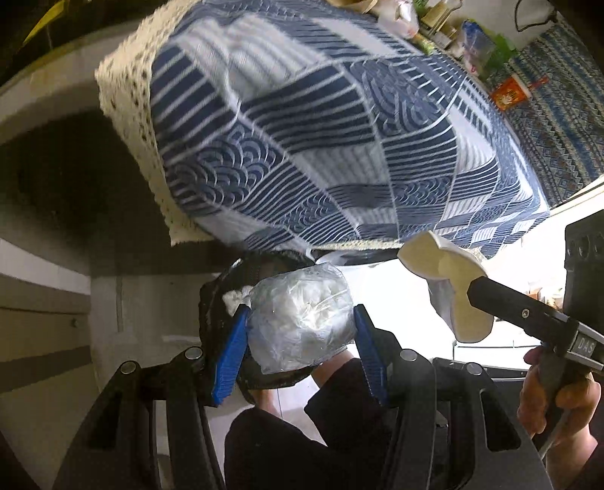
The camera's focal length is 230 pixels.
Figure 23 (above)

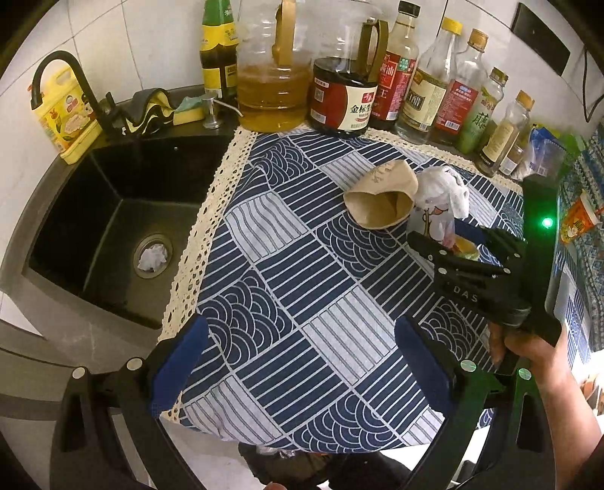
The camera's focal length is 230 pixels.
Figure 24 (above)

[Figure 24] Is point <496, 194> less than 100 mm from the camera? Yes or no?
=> No
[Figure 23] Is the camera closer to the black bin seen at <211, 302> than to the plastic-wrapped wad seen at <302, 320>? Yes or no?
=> No
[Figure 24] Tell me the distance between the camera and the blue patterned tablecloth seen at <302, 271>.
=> 233 mm
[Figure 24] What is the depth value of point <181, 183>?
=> 432 mm
